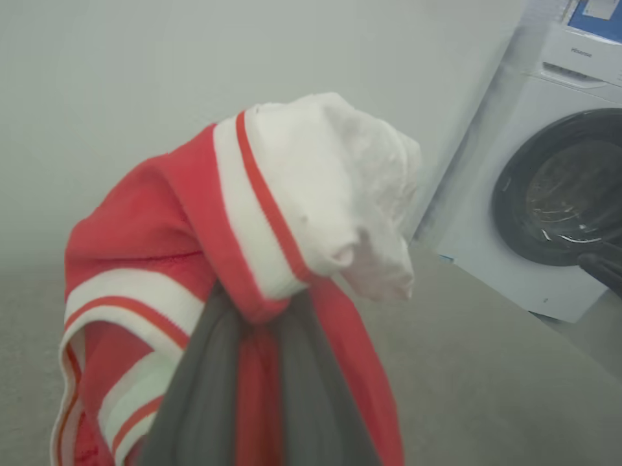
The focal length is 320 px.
The white washing machine seen at [582, 188] and pixel [539, 169]: distance? (Unit: mm) Answer in a sentence.
Answer:
Going straight from the white washing machine seen at [582, 188] to pixel [539, 169] covers 175 mm.
Is the white washing machine seen at [582, 188] or pixel [49, 185] the nearer one? Answer in a sentence.
Answer:
Between the white washing machine seen at [582, 188] and pixel [49, 185], the lens is nearest to pixel [49, 185].
Work out how far pixel [486, 258] is from pixel [6, 340]. (Unit: mm) Answer in a sentence.
Answer:
In the real scene, pixel [486, 258] and pixel [6, 340] are separated by 1157 mm, point to point.
Pixel [539, 169] is it farther from camera than pixel [61, 74]? Return a boolean.
Answer:
true
As seen in the photo, which lies farther from the camera: pixel [115, 148] or pixel [6, 340]? Answer in a sentence.
Answer:
Of pixel [115, 148] and pixel [6, 340], the camera is farther from pixel [115, 148].
Where along the depth axis is pixel [438, 54], counting from the camera? (Unit: mm) Answer in a sentence.
Answer:
The distance between the lens and pixel [438, 54] is 732 mm.
